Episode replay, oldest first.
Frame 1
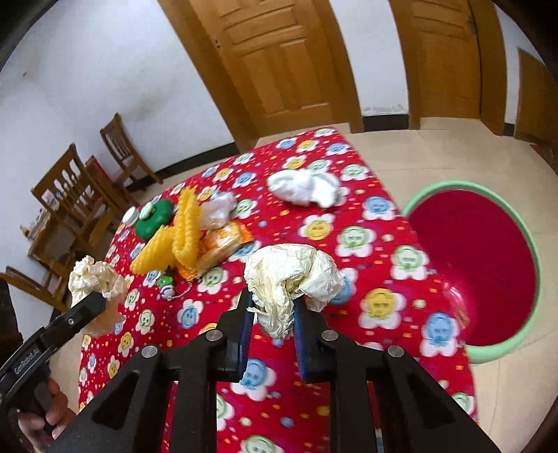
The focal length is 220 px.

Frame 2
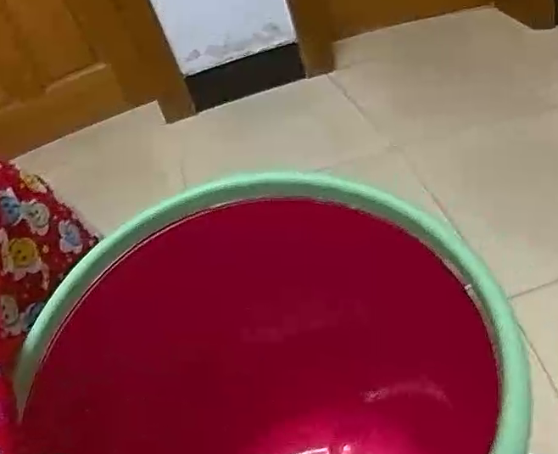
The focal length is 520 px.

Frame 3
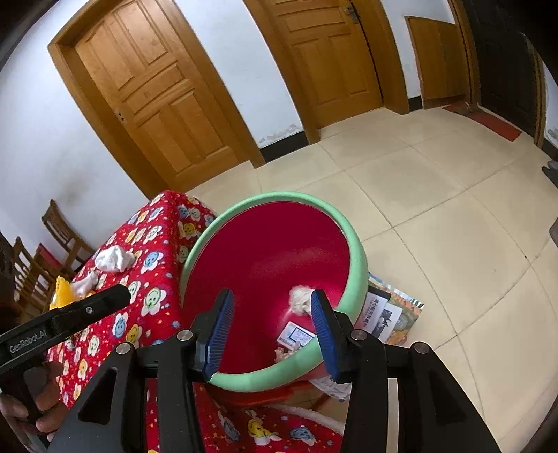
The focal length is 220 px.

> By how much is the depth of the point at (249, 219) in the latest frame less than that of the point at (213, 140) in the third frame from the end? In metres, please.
1.294 metres.
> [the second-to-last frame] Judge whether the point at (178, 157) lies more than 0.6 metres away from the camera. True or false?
True.
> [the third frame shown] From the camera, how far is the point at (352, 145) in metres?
1.283 metres.
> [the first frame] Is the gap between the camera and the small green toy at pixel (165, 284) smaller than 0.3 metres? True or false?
True.
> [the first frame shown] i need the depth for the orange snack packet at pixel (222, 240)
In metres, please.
0.245 metres.
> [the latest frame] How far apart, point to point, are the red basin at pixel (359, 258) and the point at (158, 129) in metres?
1.772 metres.
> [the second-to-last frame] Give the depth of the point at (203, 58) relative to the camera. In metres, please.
1.476 metres.
